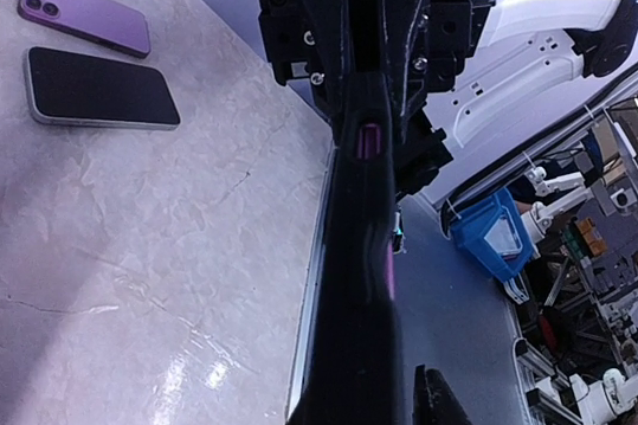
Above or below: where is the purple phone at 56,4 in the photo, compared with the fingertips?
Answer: The purple phone at 56,4 appears above the fingertips in the photo.
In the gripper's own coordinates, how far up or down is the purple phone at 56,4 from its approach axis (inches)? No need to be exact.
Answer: Go 4 in up.
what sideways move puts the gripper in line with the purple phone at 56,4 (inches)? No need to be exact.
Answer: 11 in to the left, more or less.
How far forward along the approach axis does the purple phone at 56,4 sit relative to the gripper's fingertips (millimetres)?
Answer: 256 mm ahead.
